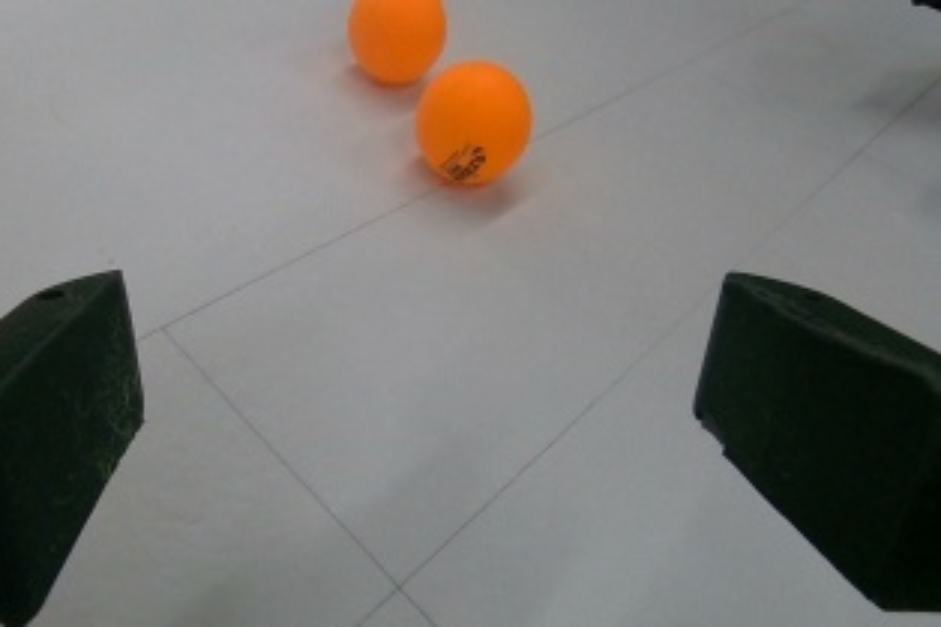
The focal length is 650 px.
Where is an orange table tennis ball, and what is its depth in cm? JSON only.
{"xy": [406, 52], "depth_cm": 25.2}
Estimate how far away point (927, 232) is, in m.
0.263
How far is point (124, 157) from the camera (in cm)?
21.9
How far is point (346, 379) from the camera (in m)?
0.173
